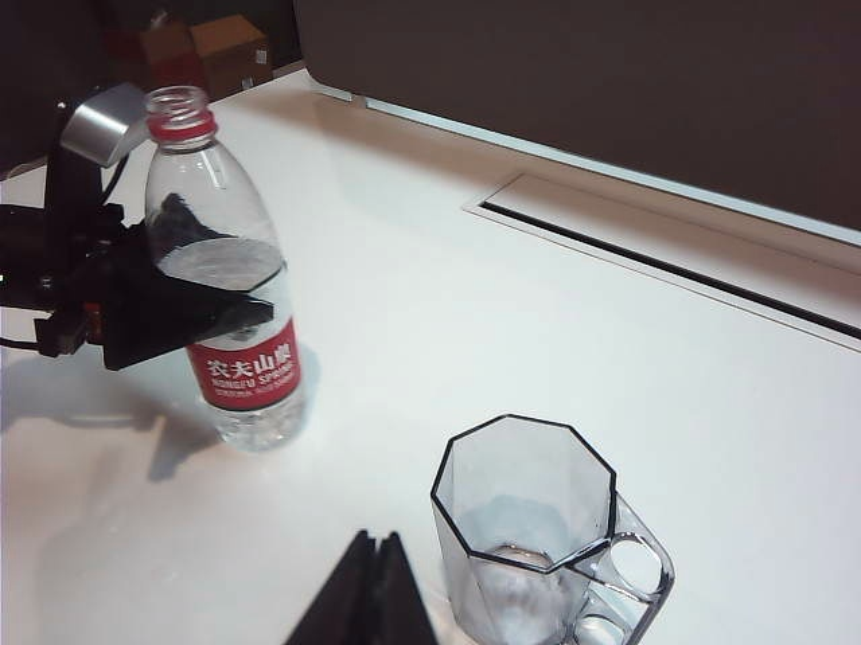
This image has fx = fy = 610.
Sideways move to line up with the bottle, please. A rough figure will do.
Left: 11 cm.

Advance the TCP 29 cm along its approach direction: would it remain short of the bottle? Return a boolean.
False

